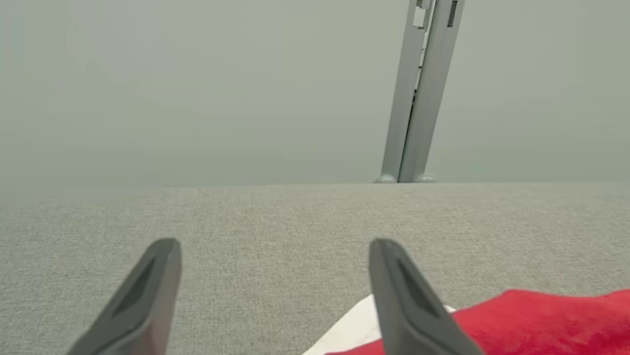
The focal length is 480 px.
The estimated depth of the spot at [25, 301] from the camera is 25.8 centimetres.
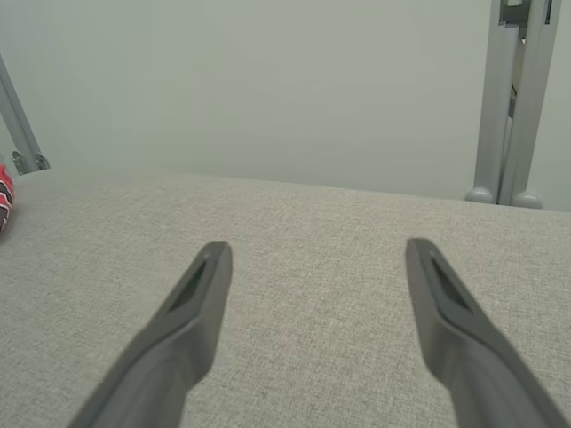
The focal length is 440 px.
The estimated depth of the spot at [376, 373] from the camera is 21.8 centimetres.
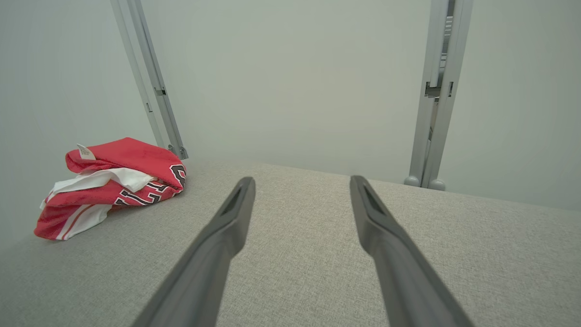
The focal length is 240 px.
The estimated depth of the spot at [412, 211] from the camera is 34.0 centimetres.
